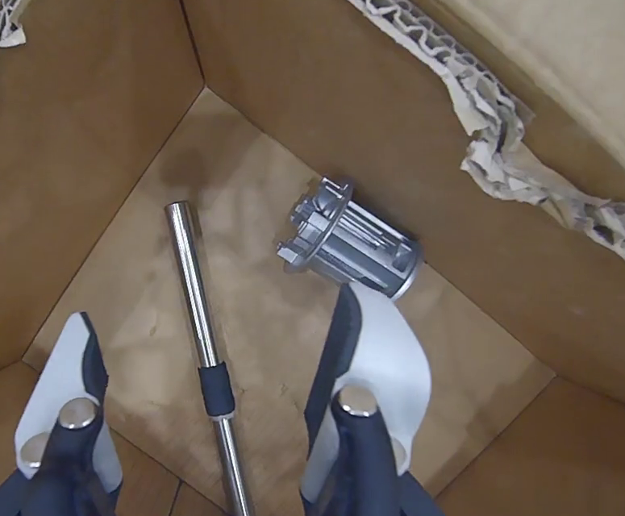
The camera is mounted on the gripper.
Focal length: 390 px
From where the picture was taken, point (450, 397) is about 27.5 centimetres away.
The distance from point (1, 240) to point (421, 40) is 16.4 centimetres.
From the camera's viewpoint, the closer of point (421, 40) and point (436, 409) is point (421, 40).
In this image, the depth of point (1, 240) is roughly 13.9 centimetres.
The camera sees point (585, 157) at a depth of 10.8 centimetres.
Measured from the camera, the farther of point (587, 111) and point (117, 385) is point (117, 385).
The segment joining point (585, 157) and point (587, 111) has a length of 1.1 centimetres.
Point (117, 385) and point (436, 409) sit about 21.7 centimetres from each other.
